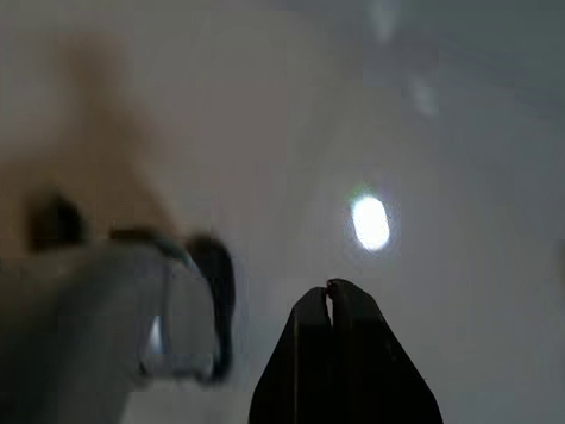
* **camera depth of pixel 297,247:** 66.9 cm
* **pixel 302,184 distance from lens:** 66.0 cm
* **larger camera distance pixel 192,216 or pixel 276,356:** Pixel 192,216
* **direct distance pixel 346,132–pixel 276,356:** 59.3 cm
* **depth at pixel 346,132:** 65.2 cm
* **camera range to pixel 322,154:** 65.7 cm
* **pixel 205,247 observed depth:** 66.0 cm
